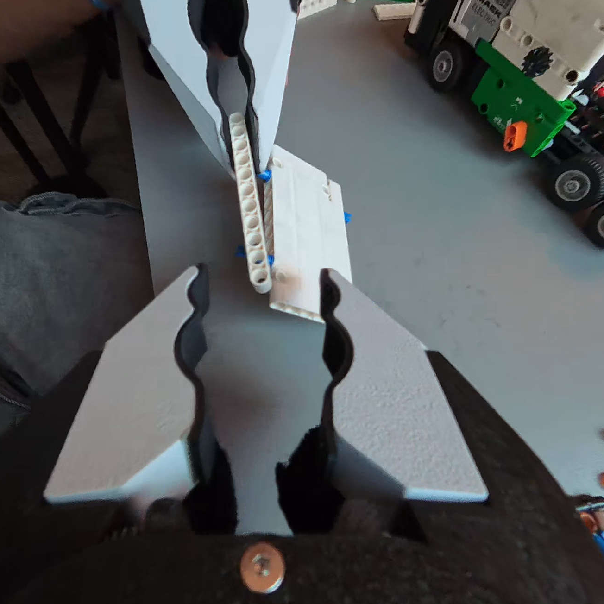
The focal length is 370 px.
Relative to point (310,80), point (47,73) is further back by 37 in.
Point (521,82) appears at a camera distance of 9 in.
In this photo, of the beam at (250,211) and the panel at (310,231), the one closer to the camera is the beam.
Looking through the camera, point (560,99) is about 9 in away.
For point (311,258) versus point (52,235), the deeper object is point (52,235).
Looking through the camera, point (214,393) is about 6 in away.
Measured in 3D, the distance from the beam at (250,211) to point (560,99) is 7 in.
